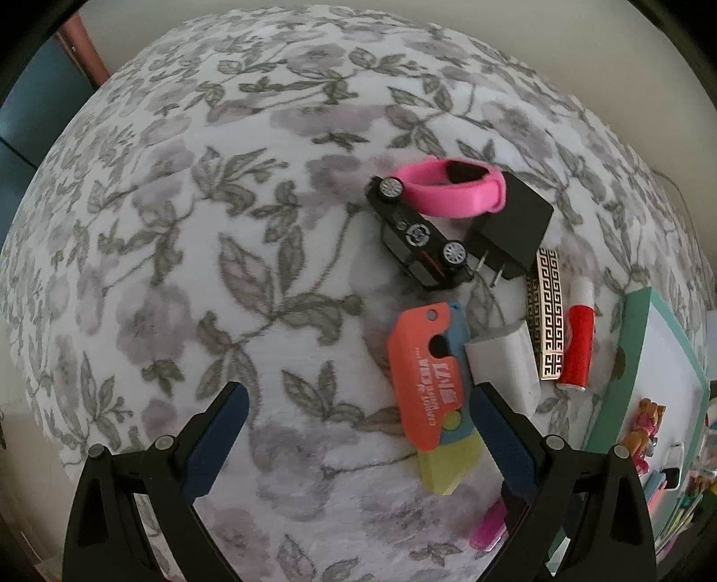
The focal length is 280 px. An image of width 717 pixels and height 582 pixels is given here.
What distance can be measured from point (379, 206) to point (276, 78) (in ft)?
0.628

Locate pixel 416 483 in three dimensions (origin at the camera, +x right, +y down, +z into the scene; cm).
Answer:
(3.4, 9.9, 13.0)

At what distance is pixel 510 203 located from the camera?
12.9 cm

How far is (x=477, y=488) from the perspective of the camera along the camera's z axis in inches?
5.09

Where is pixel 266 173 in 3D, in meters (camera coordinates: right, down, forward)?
(-0.059, -0.088, 0.158)

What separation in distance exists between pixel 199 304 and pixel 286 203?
0.080 meters

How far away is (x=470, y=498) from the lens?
12.8cm

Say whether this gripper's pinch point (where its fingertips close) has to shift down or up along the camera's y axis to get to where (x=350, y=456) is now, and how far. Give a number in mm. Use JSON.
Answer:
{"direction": "down", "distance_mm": 45}

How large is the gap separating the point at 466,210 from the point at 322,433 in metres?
0.134

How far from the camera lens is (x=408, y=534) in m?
0.123

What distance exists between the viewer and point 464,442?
0.394 ft

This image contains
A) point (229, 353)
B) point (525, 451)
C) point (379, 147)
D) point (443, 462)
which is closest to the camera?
point (525, 451)

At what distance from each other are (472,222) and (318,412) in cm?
13.8

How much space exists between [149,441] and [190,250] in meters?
0.131

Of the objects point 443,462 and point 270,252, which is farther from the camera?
point 270,252

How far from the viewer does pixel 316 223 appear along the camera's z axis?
153 mm

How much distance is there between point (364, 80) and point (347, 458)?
0.926ft

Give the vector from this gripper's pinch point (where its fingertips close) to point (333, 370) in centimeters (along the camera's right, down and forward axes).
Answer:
(-1.2, -0.2, 1.0)

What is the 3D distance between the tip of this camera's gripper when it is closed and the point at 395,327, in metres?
0.032

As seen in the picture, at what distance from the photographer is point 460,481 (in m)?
0.130

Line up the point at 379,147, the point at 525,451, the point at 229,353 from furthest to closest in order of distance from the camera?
the point at 379,147
the point at 229,353
the point at 525,451

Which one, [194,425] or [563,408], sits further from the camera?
[563,408]

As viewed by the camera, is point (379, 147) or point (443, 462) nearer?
point (443, 462)

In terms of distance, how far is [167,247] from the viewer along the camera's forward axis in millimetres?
150

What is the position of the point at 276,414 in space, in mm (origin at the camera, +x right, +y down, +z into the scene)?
(-43, 57, 136)

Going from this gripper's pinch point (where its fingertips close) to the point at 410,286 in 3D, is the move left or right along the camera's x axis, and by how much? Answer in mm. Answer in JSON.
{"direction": "right", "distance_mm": 29}

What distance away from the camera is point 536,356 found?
0.133 meters
